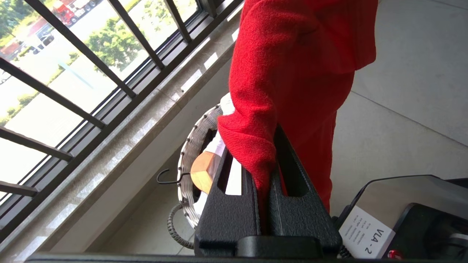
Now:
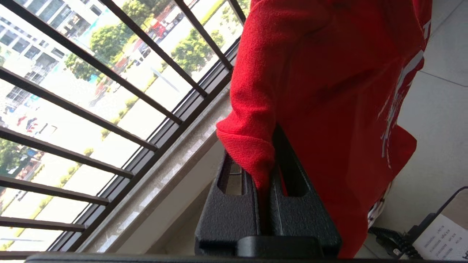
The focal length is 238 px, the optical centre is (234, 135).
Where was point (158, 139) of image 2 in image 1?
[72, 146]
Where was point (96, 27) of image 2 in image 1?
out of view
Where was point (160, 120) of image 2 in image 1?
[75, 123]
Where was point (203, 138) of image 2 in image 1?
[130, 143]
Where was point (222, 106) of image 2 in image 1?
[153, 108]
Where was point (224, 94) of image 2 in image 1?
[155, 95]
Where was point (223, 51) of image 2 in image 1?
[153, 47]
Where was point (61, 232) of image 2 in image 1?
out of view
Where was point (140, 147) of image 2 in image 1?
[46, 156]
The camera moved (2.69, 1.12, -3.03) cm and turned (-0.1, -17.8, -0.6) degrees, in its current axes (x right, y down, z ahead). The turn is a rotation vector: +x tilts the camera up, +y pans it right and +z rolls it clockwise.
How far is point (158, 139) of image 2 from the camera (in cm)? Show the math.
In image 1: (72, 146)
Lens distortion: small
Without the rotation = (72, 146) rotated by (0.1, 17.8, 0.6) degrees = (164, 143)
Shift in x = 164 - 158 = 6 px, too small to triangulate
Depth ≈ 84.8 cm
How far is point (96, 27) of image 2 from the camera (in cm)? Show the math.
In image 1: out of view, so can't triangulate
Depth ≈ 55.9 cm
